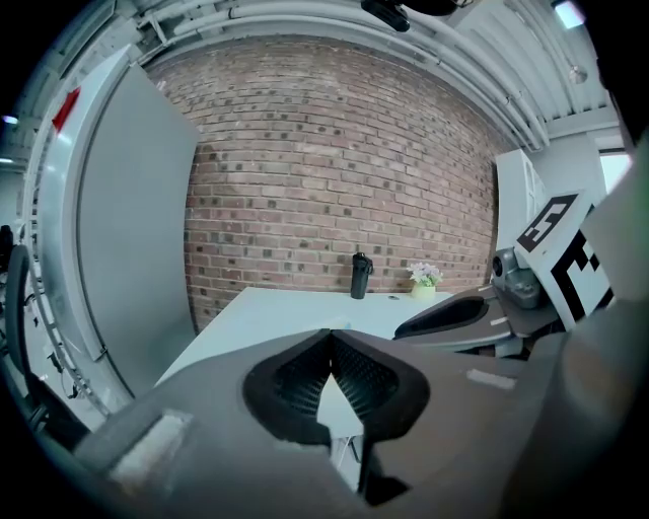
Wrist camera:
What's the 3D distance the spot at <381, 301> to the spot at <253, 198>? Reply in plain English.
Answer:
Measured point to point, the spot at <381, 301> and the spot at <253, 198> are 759 millimeters apart.
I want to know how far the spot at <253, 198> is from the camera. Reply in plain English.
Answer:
In camera coordinates, the spot at <253, 198> has a depth of 632 millimeters.
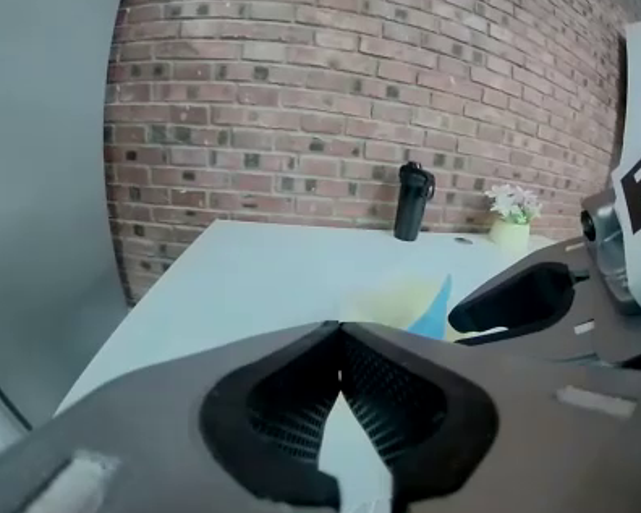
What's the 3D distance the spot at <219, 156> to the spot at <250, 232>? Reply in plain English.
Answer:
Measured point to point, the spot at <219, 156> and the spot at <250, 232> are 221 millimeters apart.
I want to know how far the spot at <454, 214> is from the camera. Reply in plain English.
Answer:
In camera coordinates, the spot at <454, 214> has a depth of 721 millimeters.
